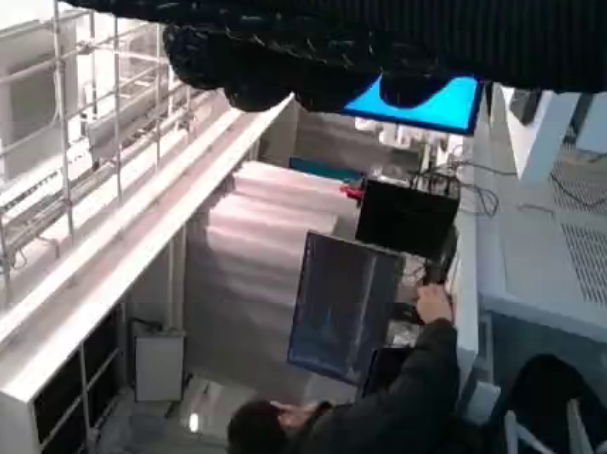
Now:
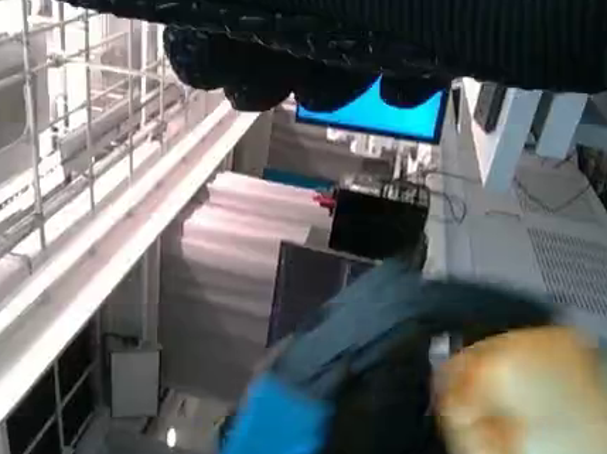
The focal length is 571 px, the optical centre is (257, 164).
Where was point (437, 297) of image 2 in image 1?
moved
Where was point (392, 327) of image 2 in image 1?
moved
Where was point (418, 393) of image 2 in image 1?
moved
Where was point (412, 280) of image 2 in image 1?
moved
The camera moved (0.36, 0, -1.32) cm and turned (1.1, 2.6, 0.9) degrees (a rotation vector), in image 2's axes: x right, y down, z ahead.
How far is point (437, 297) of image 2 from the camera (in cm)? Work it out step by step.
Match in image 1: it moved, so can't triangulate
Depth ≈ 15.5 cm
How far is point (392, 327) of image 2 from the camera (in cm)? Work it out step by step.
Match in image 1: it moved, so can't triangulate
Depth ≈ 15.3 cm
